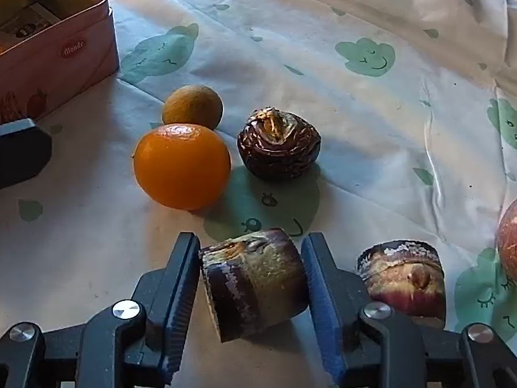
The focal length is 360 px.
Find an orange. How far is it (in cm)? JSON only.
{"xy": [181, 160], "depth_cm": 13.1}
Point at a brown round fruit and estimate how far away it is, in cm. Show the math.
Location: (193, 103)
Endpoints: (165, 102), (222, 109)
Span in the image = √((222 - 165)² + (109 - 102)²) = 57 px
Actual span ≈ 2.8 cm
Distance from the camera = focal length · actual span / span in the image = 360 · 2.8 / 57 = 17.7 cm
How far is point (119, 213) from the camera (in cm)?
14.3
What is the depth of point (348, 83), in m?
0.216
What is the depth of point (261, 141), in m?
0.154
